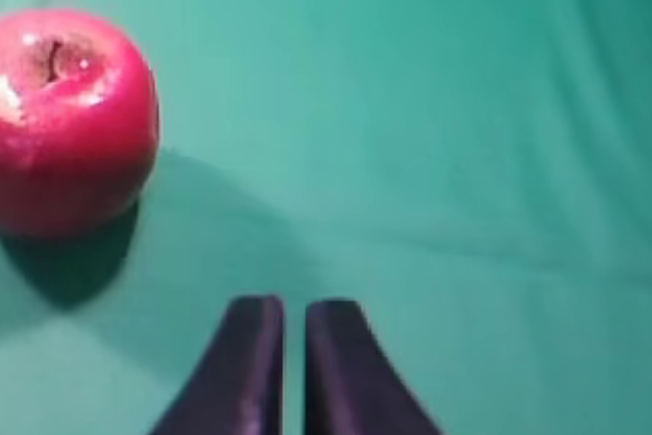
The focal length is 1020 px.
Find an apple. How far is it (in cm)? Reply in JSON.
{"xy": [48, 93], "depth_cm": 33.2}
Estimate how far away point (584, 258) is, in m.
0.401
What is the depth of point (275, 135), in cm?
42.2
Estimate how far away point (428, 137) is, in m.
0.433
